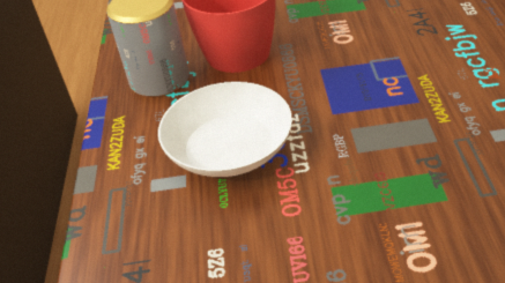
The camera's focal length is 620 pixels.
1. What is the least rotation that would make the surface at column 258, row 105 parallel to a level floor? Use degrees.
47
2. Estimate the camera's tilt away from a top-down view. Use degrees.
48
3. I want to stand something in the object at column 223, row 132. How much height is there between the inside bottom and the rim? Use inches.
1.2
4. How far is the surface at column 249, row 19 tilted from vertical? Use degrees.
4
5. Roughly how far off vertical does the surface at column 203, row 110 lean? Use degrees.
44
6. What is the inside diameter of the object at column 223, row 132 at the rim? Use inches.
5.3
